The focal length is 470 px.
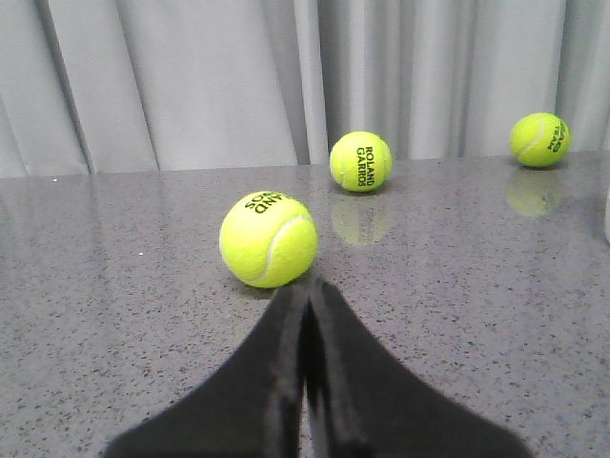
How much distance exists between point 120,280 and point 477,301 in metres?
0.255

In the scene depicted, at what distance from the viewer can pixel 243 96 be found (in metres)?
0.622

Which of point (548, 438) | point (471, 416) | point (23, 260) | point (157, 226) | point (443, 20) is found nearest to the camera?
point (471, 416)

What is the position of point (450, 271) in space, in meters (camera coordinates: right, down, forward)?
(0.105, 0.046, 0.340)

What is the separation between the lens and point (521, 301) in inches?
11.71

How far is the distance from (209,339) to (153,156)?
43.3cm

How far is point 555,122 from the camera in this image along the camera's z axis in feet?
1.806

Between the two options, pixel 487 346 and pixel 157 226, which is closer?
pixel 487 346

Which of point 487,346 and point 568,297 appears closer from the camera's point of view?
point 487,346

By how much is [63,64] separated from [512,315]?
59.9cm

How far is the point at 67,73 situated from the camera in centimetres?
60.0

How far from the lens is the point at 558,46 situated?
23.63 inches

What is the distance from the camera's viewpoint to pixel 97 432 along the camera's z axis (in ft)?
0.705

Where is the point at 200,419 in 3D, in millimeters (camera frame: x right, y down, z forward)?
(-14, 28, 62)

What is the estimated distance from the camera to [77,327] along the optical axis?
297 millimetres

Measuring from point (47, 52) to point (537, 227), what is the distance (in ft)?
1.962

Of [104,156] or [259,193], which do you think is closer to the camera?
[259,193]

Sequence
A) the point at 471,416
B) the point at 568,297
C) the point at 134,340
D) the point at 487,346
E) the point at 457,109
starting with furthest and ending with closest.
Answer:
1. the point at 457,109
2. the point at 568,297
3. the point at 134,340
4. the point at 487,346
5. the point at 471,416

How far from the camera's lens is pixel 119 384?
0.802 feet

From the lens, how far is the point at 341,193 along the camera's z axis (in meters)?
0.523

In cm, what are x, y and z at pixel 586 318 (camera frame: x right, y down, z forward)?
(16.5, 6.5, 27.7)

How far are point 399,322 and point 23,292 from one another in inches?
10.63

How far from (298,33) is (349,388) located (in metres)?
0.581
